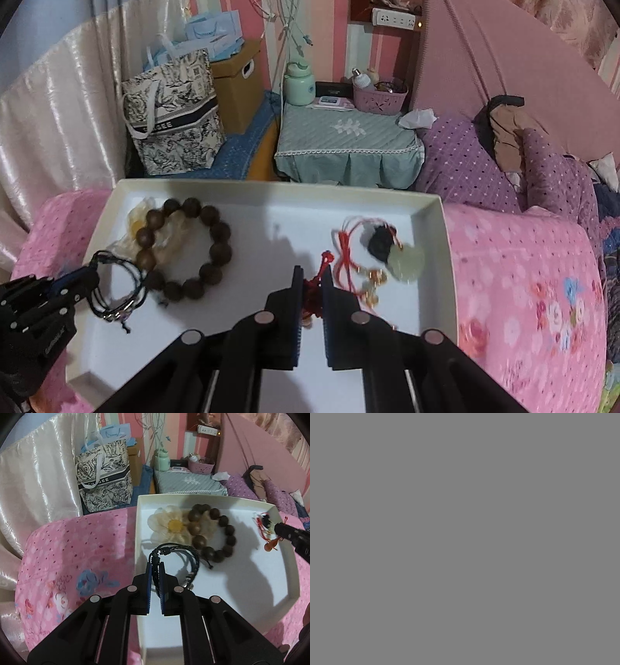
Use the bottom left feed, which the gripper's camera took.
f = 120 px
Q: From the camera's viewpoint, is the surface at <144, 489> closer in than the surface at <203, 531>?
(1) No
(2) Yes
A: 1
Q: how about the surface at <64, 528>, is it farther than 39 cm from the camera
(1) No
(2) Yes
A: 1
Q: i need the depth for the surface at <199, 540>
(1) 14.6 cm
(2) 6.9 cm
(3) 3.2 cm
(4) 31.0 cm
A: 1
